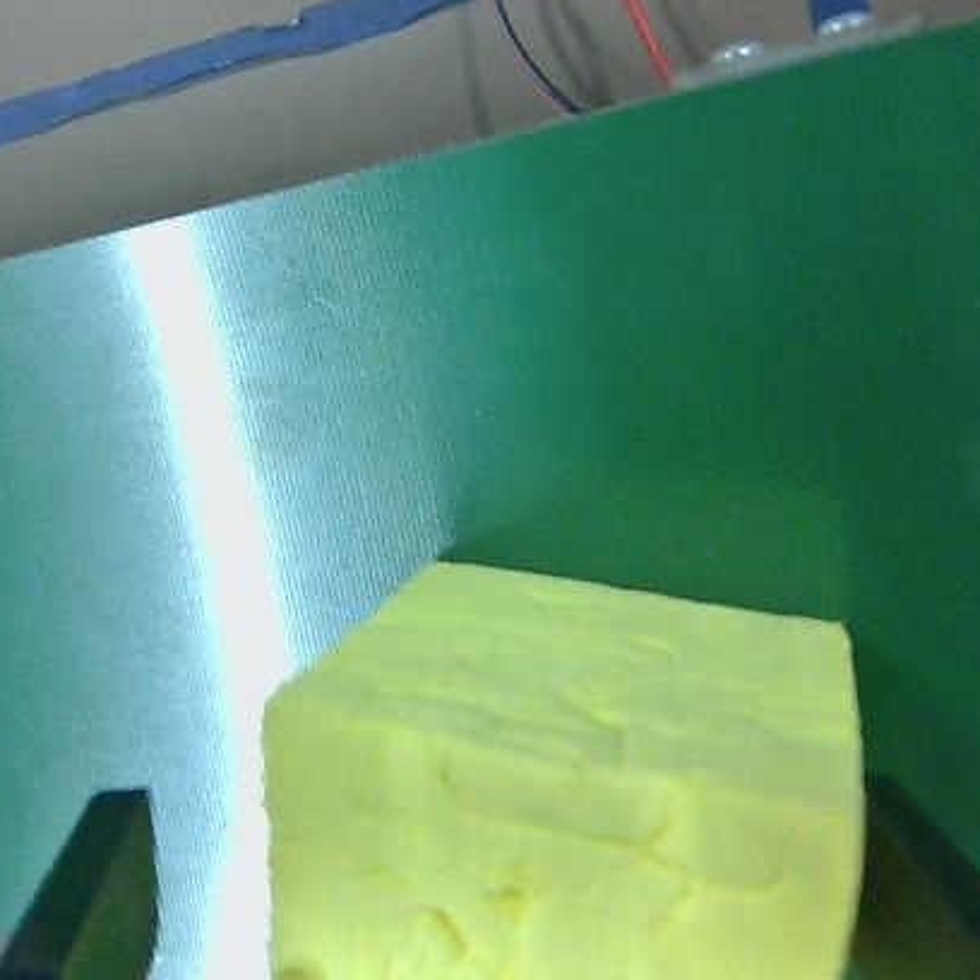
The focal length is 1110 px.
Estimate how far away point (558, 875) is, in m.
0.115
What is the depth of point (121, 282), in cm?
18.5
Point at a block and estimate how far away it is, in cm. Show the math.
Pixel: (594, 791)
Opposite edges: (265, 772), (863, 772)
Span in the image = 863 − 265 = 598 px
Actual span ≈ 6.4 cm
Depth = focal length × actual span ÷ span in the image = 1110 × 6.4 ÷ 598 = 11.9 cm
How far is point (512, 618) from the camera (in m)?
0.152
